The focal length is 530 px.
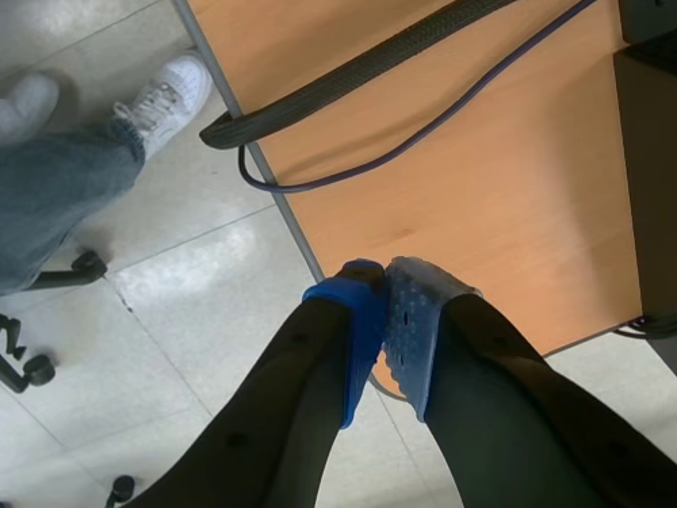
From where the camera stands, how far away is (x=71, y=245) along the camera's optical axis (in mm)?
1169

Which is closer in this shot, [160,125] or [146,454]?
[160,125]

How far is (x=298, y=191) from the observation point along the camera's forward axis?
0.358m

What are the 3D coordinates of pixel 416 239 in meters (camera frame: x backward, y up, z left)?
(-0.388, 0.011, -0.056)

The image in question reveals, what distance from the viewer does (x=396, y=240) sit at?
0.388m

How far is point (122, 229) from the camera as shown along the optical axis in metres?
1.161

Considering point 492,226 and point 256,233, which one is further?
point 256,233

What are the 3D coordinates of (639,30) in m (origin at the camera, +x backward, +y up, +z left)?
(-0.317, 0.133, -0.180)

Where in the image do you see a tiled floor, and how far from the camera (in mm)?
(198, 293), 1252 mm

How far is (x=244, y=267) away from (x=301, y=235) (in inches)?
34.03

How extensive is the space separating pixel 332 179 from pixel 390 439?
1.298 m

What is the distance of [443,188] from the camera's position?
369mm

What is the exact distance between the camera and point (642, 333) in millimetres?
428

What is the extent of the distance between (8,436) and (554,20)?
1.681 metres

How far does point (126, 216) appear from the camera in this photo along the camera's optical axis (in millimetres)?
1145

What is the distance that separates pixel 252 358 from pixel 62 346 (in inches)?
18.48

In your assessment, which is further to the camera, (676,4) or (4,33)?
(4,33)

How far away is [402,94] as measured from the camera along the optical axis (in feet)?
1.101
